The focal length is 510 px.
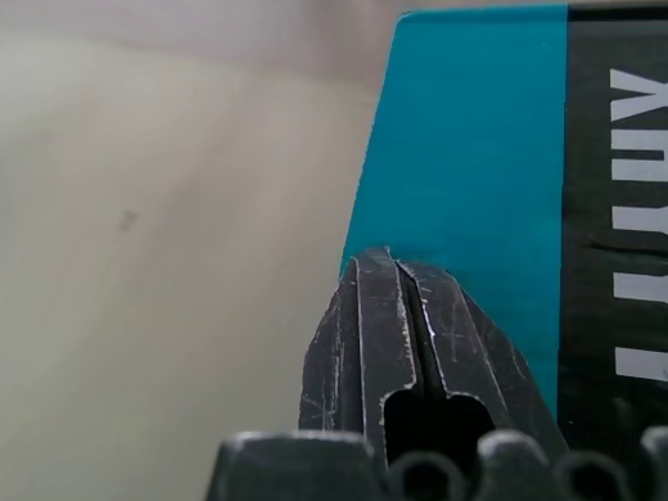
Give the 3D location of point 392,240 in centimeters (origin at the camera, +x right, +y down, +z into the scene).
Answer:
(1.3, -0.2, 11.4)

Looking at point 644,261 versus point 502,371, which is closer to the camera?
point 502,371

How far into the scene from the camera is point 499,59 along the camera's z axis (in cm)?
12.7

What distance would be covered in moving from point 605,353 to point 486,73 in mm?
74

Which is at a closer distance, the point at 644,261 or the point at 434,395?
the point at 434,395

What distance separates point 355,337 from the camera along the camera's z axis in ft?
0.222

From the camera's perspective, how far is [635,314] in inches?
3.60

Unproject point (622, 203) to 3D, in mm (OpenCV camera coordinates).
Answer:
(60, -10, 102)

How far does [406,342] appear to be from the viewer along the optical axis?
65 millimetres

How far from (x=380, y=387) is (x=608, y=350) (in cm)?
5.4

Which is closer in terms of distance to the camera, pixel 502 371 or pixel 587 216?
pixel 502 371

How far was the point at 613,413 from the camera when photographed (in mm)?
84

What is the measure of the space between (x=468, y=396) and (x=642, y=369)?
0.048 meters

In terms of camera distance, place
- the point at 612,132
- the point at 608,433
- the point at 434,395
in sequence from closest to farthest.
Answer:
1. the point at 434,395
2. the point at 608,433
3. the point at 612,132

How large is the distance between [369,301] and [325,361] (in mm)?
11

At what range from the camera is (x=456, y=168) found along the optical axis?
0.388 feet

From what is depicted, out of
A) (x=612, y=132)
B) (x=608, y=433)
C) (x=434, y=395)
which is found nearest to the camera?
(x=434, y=395)

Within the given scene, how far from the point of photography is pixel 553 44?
0.125 m

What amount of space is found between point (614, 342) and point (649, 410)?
0.042 ft

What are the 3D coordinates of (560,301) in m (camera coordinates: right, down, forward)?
(0.044, 0.010, 0.096)

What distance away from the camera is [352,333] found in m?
0.068

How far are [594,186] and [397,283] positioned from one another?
5.8 cm

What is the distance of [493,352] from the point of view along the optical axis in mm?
66
